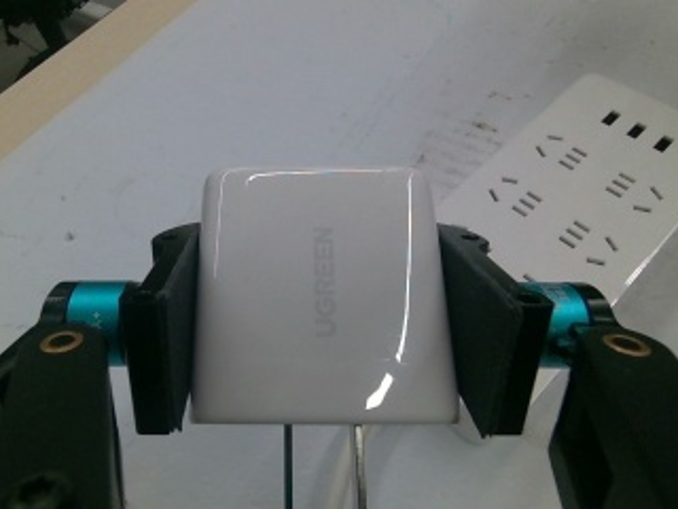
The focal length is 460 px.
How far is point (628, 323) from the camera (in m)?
0.222
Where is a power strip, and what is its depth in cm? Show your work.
Pixel: (590, 191)
Edge pixels: (526, 129), (662, 246)
Apparent size = √((662 − 526)² + (246 − 129)²) = 179 px
Actual size ≈ 8.7 cm
Distance from the camera = focal length × actual size ÷ apparent size = 460 × 8.7 ÷ 179 = 22.4 cm
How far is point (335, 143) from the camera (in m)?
0.298
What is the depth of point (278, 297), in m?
0.084
